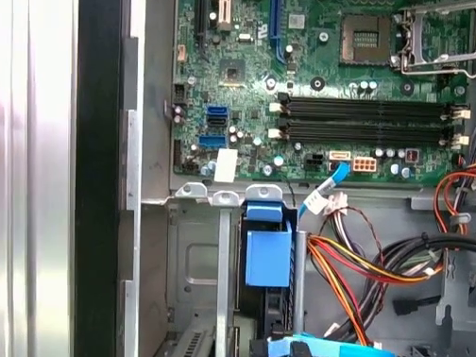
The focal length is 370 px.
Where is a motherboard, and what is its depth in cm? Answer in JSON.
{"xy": [291, 79], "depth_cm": 31.3}
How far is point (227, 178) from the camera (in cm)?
25.3
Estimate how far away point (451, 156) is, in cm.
31.3
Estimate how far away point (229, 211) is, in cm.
18.0
